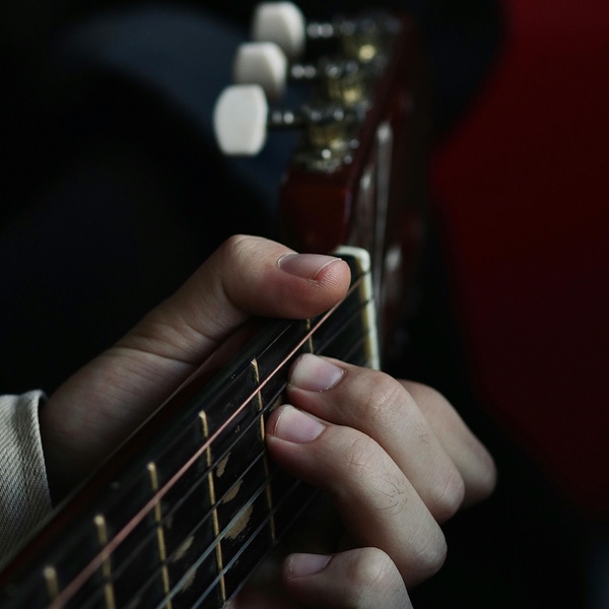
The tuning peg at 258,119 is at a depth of 39.8 centimeters.
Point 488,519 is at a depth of 47.3 centimeters.
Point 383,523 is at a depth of 32.6 centimeters.
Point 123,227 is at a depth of 49.4 centimeters.
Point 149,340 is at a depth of 34.2 centimeters.
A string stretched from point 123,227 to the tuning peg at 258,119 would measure 11.2 centimeters.
